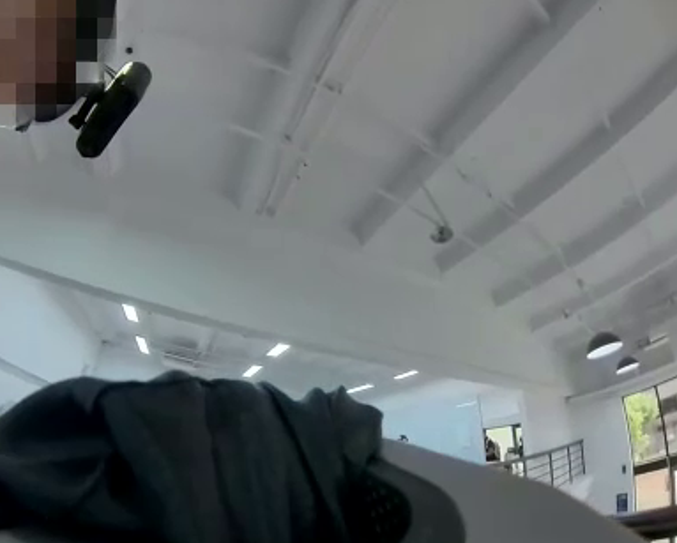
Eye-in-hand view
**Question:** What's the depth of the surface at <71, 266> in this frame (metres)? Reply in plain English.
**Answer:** Looks like 1.48m.

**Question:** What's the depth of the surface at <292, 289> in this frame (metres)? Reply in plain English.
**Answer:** Looks like 2.45m.

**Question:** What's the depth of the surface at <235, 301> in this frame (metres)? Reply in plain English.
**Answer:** Looks like 2.09m.

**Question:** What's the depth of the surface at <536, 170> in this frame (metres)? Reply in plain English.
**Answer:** Looks like 2.54m.

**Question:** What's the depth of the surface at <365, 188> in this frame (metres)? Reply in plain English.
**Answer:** Looks like 2.69m.

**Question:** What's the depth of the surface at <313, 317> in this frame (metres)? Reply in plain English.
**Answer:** Looks like 2.43m.

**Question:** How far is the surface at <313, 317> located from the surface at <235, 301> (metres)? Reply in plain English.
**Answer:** approx 0.73m

